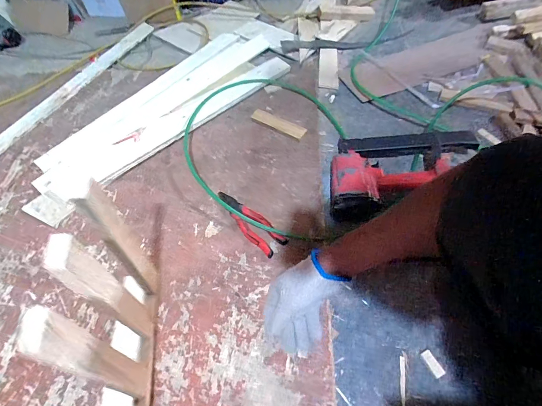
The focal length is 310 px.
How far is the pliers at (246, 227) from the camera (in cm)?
65.5
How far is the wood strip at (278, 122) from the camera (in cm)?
80.0
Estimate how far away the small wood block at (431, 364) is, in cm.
51.2
